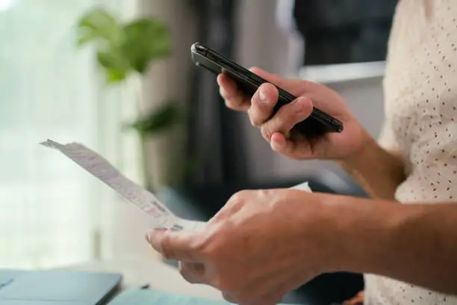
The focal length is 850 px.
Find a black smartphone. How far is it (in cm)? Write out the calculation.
Pixel: (253, 84)
Edges: (190, 48), (341, 131)
Span in the image = √((341 − 190)² + (131 − 48)²) = 172 px
True span ≈ 14.9 cm
Distance from the camera = focal length × true span / span in the image = 850 × 14.9 / 172 = 73.6 cm
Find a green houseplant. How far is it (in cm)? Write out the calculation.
Pixel: (129, 63)
Edges: (104, 9), (175, 182)
Span in the image = √((175 − 104)² + (182 − 9)²) = 187 px
True span ≈ 35.6 cm
Distance from the camera = focal length × true span / span in the image = 850 × 35.6 / 187 = 161.8 cm
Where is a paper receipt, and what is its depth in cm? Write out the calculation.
Pixel: (130, 187)
Edges: (42, 144), (309, 189)
Span in the image = √((309 − 42)² + (189 − 144)²) = 271 px
True span ≈ 22.2 cm
Distance from the camera = focal length × true span / span in the image = 850 × 22.2 / 271 = 69.6 cm
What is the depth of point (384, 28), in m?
1.32
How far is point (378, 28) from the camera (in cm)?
134.0
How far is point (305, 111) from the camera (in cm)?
71.6
